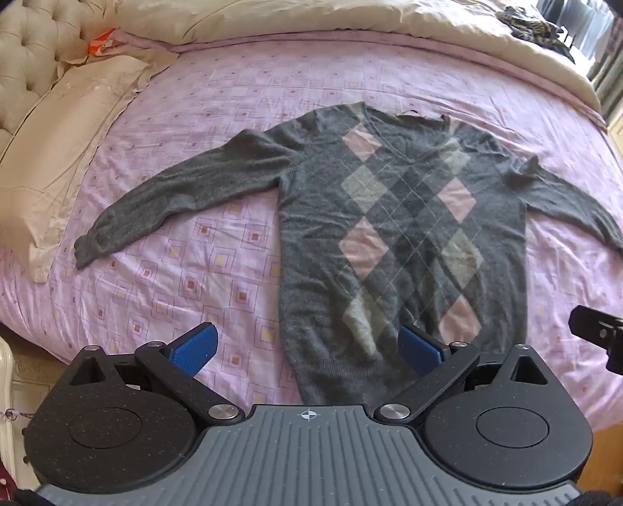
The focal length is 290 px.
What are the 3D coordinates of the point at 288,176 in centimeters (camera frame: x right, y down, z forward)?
(-3.0, -12.5, 42.2)

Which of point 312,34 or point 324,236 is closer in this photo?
point 324,236

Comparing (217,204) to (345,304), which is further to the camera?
(217,204)

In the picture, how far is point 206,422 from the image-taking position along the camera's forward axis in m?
0.058

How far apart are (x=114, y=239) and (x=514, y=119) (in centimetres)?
84.2

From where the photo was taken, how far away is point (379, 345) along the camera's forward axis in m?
0.330

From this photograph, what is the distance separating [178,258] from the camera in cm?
39.2

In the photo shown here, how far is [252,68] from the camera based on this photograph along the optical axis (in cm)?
57.2

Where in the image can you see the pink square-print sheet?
[187, 272]

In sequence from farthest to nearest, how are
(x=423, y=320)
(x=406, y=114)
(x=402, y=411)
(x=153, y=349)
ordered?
(x=406, y=114) > (x=423, y=320) > (x=153, y=349) > (x=402, y=411)

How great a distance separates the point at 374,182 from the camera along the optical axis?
415mm

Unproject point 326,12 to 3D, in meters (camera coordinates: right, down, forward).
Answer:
(0.048, -0.646, 0.551)

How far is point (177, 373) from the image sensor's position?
0.250 feet

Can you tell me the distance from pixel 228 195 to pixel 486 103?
593 mm

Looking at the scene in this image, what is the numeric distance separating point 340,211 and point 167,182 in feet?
0.954

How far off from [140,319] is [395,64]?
739 mm

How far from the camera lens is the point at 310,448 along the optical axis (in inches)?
2.00

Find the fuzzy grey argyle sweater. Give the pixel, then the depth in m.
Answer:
(404,233), 0.380 m

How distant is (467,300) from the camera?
0.341 metres
